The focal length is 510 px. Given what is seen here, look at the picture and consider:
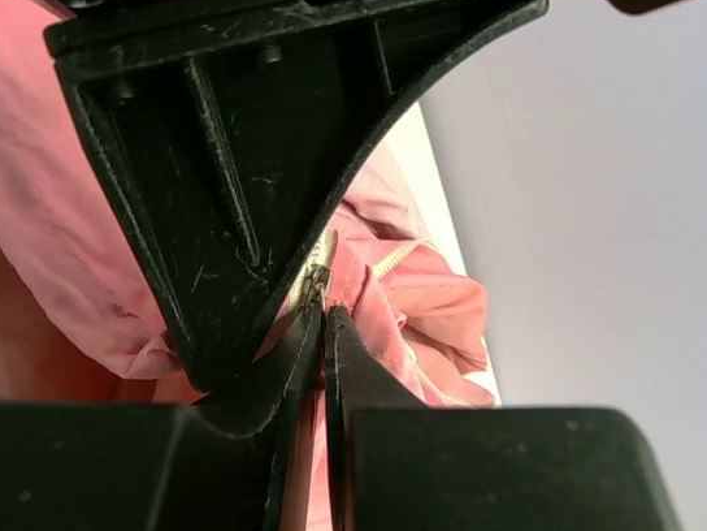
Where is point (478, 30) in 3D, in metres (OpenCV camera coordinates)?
(0.026, -0.049, 0.107)

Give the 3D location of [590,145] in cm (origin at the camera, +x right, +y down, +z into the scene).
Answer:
(28.1, -14.2, 60.2)

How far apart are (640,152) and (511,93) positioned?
0.167 meters

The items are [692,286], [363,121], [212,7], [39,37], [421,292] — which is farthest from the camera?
[692,286]

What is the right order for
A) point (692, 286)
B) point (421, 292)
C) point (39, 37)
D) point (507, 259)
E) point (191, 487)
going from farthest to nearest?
1. point (507, 259)
2. point (692, 286)
3. point (421, 292)
4. point (39, 37)
5. point (191, 487)

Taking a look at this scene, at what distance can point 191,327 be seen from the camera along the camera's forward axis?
0.123 m

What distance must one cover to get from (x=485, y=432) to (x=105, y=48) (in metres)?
0.093

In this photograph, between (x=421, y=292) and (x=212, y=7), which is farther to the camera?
(x=421, y=292)

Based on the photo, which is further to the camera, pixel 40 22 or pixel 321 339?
pixel 40 22

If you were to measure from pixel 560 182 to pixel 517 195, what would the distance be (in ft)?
0.179

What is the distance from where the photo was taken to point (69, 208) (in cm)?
19.5

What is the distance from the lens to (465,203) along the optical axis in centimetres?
69.9

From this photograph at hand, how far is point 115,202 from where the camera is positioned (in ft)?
0.343

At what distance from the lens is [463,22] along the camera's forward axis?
10.9cm

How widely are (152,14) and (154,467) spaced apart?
0.087 meters

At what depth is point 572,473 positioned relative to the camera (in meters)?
0.032

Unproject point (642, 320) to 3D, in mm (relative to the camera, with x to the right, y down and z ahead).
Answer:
(346, 66, 609)

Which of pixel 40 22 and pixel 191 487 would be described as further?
pixel 40 22

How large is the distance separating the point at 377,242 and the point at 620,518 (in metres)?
0.333

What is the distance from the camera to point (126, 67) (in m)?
0.092

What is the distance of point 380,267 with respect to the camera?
1.127 ft

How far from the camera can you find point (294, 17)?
96mm

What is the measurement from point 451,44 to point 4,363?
0.191 m
